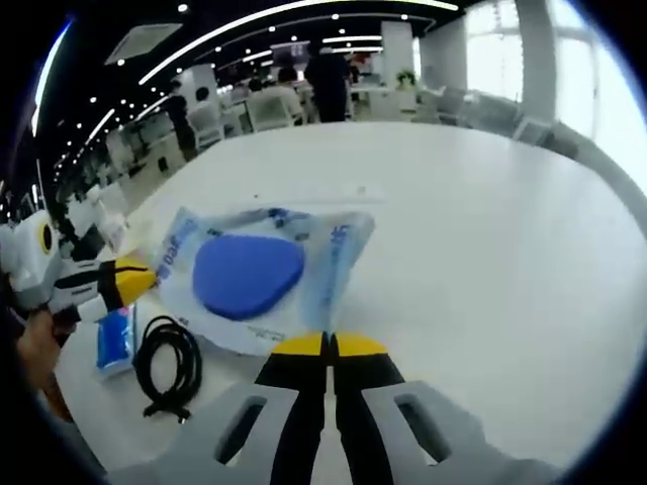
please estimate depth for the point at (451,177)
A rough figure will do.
37 cm from the camera.
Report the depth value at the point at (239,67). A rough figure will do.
That's 226 cm.
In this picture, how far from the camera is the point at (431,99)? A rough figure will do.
215 cm from the camera.
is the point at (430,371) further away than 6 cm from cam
Yes.
